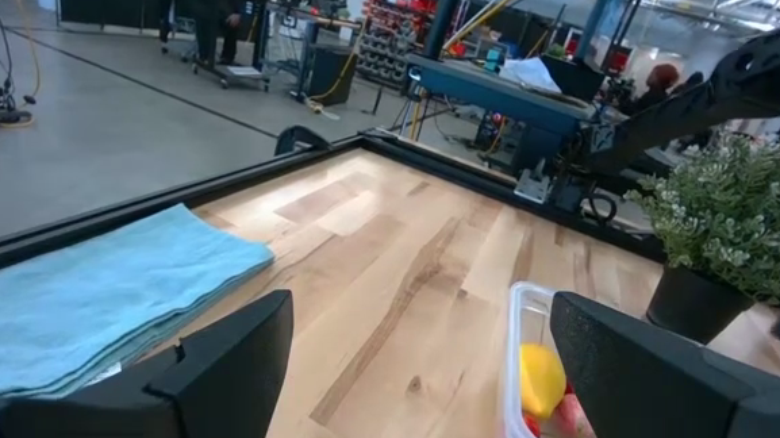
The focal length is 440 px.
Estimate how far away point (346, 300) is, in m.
0.387
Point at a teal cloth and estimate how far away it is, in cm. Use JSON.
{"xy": [66, 314], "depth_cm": 28.3}
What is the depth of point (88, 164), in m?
2.184
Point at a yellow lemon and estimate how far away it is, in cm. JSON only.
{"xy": [541, 381], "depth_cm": 29.8}
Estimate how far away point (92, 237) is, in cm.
36.6
